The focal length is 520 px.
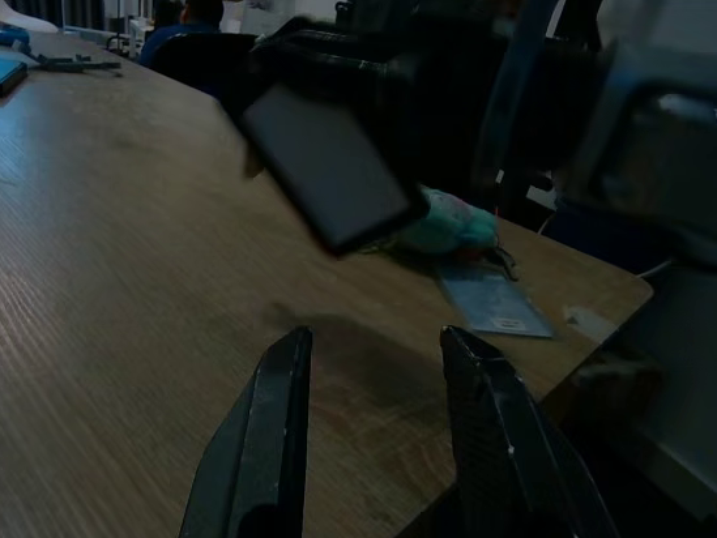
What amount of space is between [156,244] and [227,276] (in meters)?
0.059

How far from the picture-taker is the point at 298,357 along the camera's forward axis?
91 mm

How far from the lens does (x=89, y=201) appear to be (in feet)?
1.254

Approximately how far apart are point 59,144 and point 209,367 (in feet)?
1.171

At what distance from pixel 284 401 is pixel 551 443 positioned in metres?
0.039

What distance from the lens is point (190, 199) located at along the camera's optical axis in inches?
16.77

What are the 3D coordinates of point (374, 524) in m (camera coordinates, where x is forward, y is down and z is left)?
(0.185, 0.092, -0.006)

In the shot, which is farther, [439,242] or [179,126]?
[179,126]

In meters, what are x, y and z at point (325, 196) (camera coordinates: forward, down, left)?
(0.234, -0.032, 0.015)

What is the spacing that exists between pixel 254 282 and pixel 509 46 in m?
0.206

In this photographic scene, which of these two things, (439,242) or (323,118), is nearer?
(323,118)

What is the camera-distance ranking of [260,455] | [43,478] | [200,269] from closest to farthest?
[260,455]
[43,478]
[200,269]

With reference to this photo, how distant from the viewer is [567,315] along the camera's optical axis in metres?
0.371

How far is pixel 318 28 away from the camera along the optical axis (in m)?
0.213

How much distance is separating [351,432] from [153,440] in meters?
0.081

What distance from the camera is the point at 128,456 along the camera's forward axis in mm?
190

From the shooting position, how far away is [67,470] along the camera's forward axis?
0.589 ft

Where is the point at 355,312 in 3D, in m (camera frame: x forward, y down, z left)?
(0.316, 0.026, 0.001)

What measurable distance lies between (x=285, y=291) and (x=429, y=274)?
4.56 inches

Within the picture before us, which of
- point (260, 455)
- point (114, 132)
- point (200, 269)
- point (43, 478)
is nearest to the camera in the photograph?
point (260, 455)

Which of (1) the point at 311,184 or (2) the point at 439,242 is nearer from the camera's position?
(1) the point at 311,184

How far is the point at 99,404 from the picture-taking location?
21.0cm

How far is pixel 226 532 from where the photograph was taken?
0.198 ft
